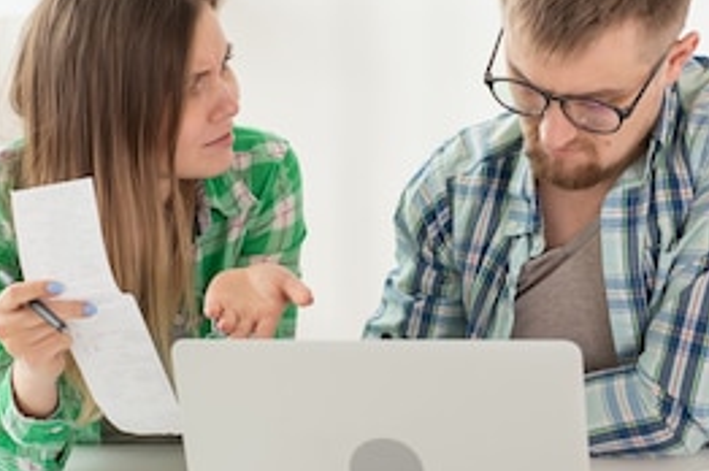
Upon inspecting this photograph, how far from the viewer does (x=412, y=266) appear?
228 cm

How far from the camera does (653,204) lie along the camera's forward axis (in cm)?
211

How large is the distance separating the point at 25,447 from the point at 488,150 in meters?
0.57

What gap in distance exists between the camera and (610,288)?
2.11m

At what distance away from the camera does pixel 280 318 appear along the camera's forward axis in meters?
2.10

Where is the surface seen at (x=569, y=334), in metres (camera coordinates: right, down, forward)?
(0.21, 0.10, 2.20)

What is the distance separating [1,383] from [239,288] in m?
0.25

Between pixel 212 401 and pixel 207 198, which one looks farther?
pixel 207 198

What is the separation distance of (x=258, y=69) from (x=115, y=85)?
66.8 inches

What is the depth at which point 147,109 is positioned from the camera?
2178 millimetres

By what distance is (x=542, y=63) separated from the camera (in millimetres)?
2074

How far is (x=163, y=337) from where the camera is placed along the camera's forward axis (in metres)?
2.17

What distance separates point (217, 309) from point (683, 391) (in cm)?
43

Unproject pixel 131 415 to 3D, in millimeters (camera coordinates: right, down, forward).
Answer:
(-203, 164, 2011)

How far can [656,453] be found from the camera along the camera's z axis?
2022 millimetres

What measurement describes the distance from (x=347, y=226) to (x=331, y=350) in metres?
2.20

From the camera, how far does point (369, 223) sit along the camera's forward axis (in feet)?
12.4

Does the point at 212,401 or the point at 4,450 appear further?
the point at 4,450

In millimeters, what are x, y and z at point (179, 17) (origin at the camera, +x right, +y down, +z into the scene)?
(-175, -219, 2207)

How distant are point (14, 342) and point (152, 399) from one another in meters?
0.13

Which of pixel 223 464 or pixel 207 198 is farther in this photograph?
pixel 207 198
